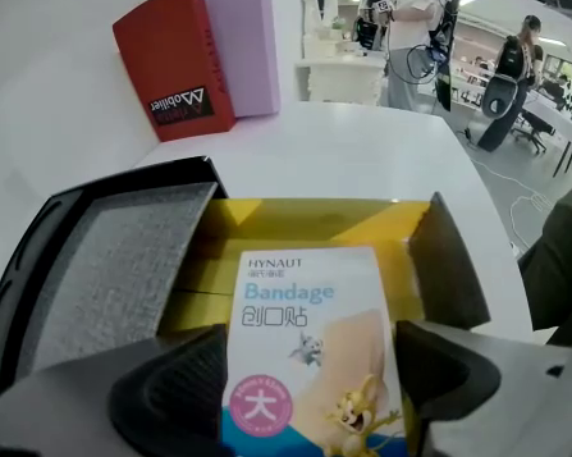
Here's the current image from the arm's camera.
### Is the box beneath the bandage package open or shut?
The box is open.

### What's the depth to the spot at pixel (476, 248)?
About 12 cm

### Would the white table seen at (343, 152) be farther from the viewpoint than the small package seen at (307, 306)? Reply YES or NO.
YES

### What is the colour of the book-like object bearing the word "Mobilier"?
The book-like object is red.

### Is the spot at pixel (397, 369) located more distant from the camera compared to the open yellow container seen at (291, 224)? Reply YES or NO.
NO

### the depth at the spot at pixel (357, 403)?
About 7 cm

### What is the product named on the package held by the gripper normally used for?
It is normally used for covering and protecting small cuts or wounds.

